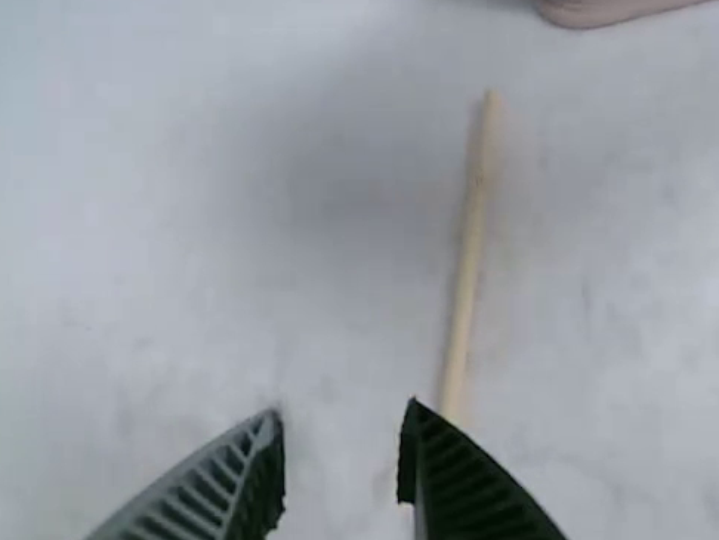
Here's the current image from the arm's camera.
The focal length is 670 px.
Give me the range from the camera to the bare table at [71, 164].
218 mm.

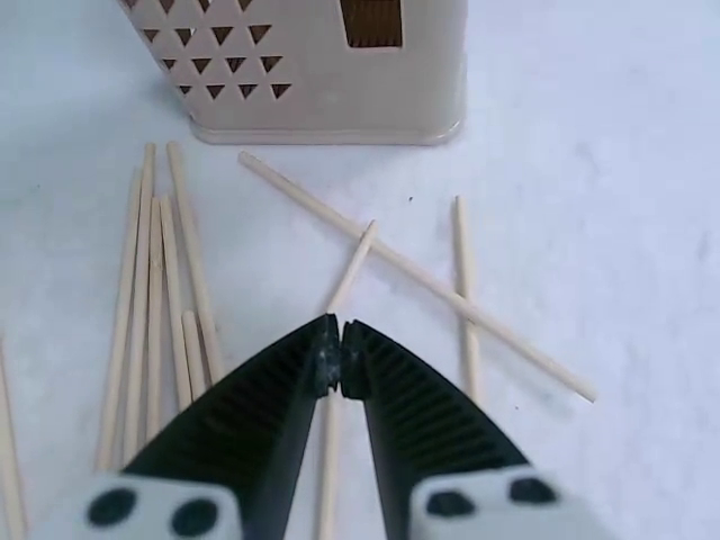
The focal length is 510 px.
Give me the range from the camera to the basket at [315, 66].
220 mm.

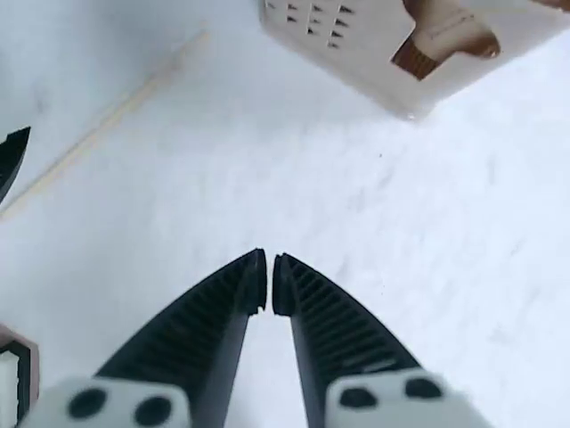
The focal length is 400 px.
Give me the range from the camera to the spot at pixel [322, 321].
101 mm.

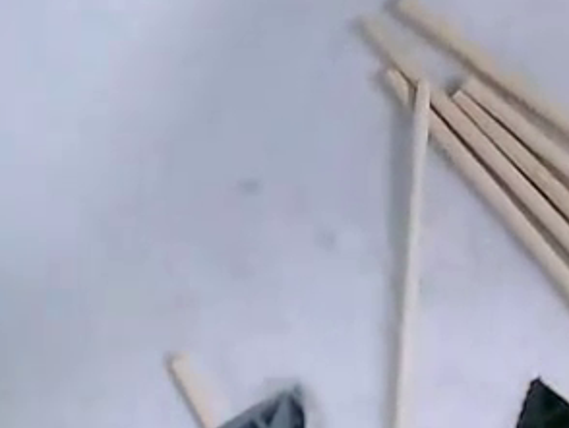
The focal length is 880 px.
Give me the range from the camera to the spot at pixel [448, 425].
265 mm.

